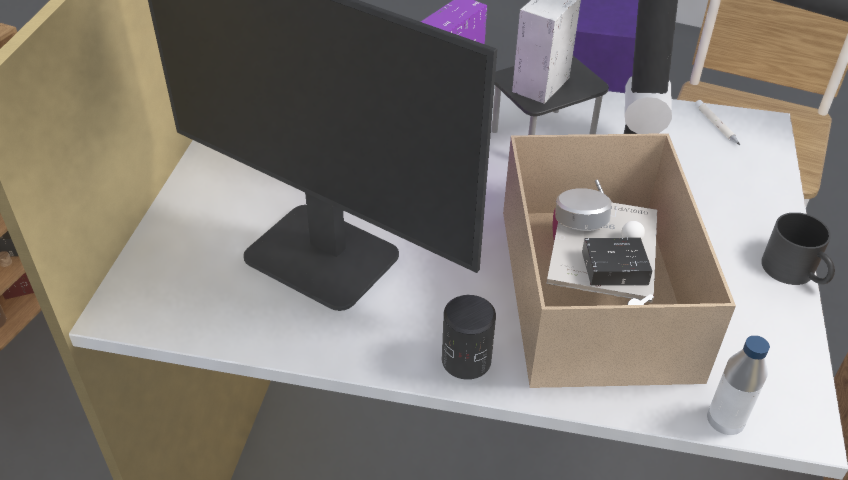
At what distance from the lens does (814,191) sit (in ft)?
7.834

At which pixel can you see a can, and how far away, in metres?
[583, 209], 1.352 metres

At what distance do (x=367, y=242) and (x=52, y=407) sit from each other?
1.356 meters

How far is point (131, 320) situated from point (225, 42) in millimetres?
451

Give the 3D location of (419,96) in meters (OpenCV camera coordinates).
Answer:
(-0.006, -0.182, 1.132)

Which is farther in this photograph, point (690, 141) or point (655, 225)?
point (690, 141)

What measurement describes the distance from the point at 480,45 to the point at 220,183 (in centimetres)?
74.1

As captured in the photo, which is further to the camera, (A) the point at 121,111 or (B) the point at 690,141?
(B) the point at 690,141

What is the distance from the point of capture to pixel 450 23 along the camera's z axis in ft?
4.678

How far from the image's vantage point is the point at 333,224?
1.421 metres

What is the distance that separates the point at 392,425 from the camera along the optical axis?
237.5 centimetres

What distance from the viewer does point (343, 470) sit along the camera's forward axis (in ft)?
7.462

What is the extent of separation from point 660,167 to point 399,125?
1.737 ft

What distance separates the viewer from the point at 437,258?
148.6cm

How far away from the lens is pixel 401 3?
4.005 metres

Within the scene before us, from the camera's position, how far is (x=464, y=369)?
1.285m

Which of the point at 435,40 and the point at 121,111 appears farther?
the point at 121,111

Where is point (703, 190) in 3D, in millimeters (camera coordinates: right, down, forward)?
(508, -90, 1622)
